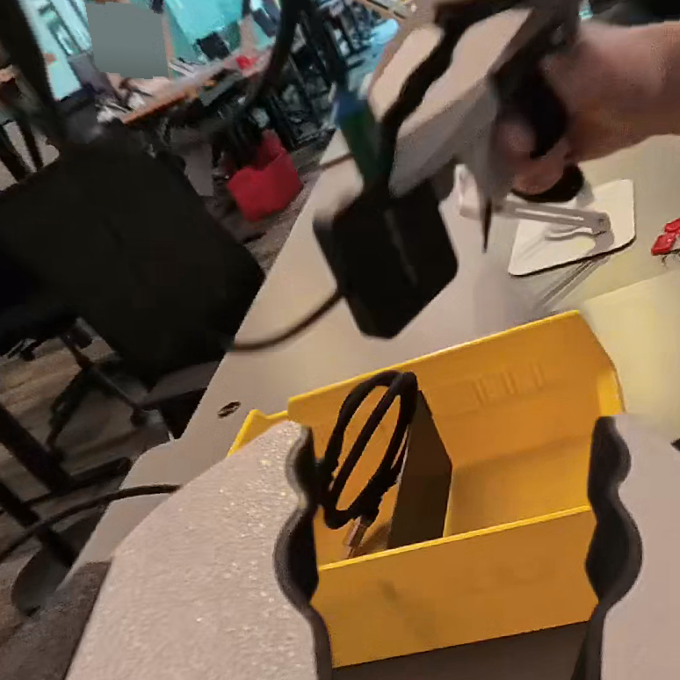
> what is distance between pixel (560, 599) and pixel (489, 350)
A) 43 cm
B) 21 cm
C) 90 cm
B)
> Figure out whether pixel (251, 224) or pixel (34, 568) is nearer the camera.
A) pixel (251, 224)
B) pixel (34, 568)
B)
> Could you estimate how far pixel (560, 599) is from the camera?
A) 25 cm
B) 37 cm
B)
> how far is pixel (34, 568) from pixel (251, 224) in real life
A) 89 cm
B) 332 cm
C) 640 cm
D) 172 cm
B)
> How far away does pixel (58, 205) sit from the point where this was shot?
A) 153 cm
B) 298 cm
A)
> camera to pixel (489, 350) distance pls
A) 93 cm
B) 162 cm
C) 30 cm
D) 53 cm
D)
> Which is nearer to the camera, would you say: pixel (192, 572) or pixel (104, 442)?
A) pixel (104, 442)
B) pixel (192, 572)
B)
> How far is pixel (104, 442) from pixel (58, 205)?
A) 225 cm
B) 160 cm
B)
